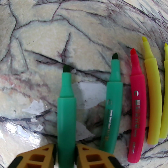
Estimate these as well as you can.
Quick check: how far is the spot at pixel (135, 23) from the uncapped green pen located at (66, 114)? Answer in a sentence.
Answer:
The distance from the spot at pixel (135, 23) to the uncapped green pen located at (66, 114) is 13.0 centimeters.
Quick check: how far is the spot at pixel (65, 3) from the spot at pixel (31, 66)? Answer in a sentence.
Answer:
The distance from the spot at pixel (65, 3) to the spot at pixel (31, 66) is 8.4 centimeters.
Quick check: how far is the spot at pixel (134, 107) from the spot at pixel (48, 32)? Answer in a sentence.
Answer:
The distance from the spot at pixel (134, 107) to the spot at pixel (48, 32) is 10.8 centimeters.
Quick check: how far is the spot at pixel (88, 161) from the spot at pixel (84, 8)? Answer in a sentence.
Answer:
The distance from the spot at pixel (88, 161) to the spot at pixel (84, 8) is 14.9 centimeters.
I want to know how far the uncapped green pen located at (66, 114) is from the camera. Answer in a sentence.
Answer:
From where the picture was taken, the uncapped green pen located at (66, 114) is about 7.9 centimeters away.
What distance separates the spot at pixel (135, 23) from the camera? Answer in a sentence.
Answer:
The range from the camera to the spot at pixel (135, 23) is 10.9 centimeters.
